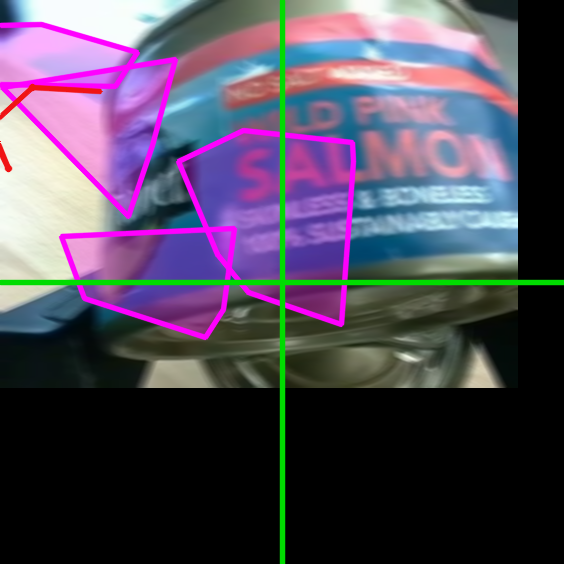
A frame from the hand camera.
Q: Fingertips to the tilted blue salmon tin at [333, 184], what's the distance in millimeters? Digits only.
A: 62
